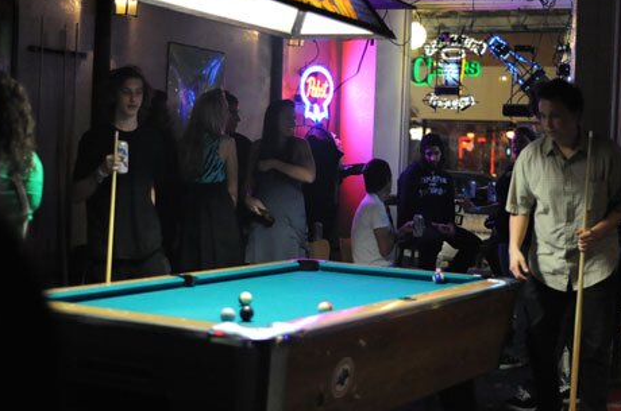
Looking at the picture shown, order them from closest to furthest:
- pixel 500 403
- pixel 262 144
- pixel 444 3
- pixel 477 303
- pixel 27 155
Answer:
pixel 27 155
pixel 477 303
pixel 500 403
pixel 262 144
pixel 444 3

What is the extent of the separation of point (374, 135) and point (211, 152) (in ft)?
17.7

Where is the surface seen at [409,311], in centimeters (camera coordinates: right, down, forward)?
(38, 40, 354)

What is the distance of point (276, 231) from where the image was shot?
644cm

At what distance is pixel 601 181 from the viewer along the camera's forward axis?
469 centimetres

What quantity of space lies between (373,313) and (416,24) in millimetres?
8538

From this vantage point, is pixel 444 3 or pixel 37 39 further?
pixel 444 3

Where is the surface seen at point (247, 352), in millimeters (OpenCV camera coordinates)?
(-183, 429, 2745)

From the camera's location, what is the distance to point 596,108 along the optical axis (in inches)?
226

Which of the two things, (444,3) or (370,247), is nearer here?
(370,247)

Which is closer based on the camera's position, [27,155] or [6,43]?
[27,155]

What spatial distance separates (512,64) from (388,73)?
217cm

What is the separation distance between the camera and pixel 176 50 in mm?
7818

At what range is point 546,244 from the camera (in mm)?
4777

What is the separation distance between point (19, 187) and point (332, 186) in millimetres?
4668

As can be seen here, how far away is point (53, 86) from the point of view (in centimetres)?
630

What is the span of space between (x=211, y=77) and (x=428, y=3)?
3.70 metres

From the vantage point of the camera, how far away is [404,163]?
1159cm

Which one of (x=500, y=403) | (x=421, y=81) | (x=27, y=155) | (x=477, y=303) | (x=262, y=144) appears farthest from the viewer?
(x=421, y=81)

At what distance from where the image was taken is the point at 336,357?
3119mm

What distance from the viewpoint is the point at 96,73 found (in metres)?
6.60

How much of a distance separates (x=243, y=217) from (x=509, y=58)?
679cm

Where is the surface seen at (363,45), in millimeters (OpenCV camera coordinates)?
(635, -1912, 11075)
